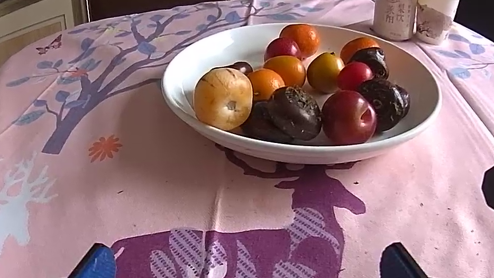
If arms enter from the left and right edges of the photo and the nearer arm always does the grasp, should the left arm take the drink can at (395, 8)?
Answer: No.
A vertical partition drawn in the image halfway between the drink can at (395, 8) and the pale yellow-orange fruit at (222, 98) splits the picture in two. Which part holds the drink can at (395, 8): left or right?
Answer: Right.
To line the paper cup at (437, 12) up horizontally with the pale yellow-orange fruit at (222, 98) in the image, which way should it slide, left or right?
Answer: Left.
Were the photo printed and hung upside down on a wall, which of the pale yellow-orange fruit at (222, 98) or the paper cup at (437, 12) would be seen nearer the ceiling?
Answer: The pale yellow-orange fruit.
